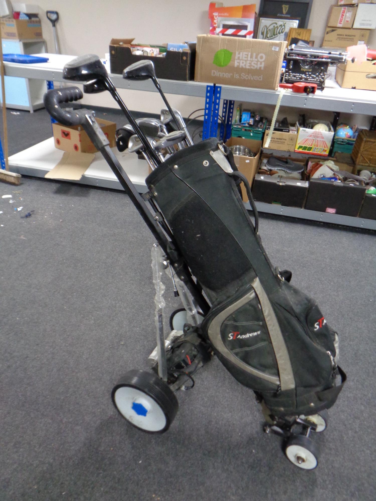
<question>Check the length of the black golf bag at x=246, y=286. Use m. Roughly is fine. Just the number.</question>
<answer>0.8</answer>
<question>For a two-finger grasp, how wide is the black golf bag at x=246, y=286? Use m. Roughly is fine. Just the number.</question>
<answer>0.3</answer>
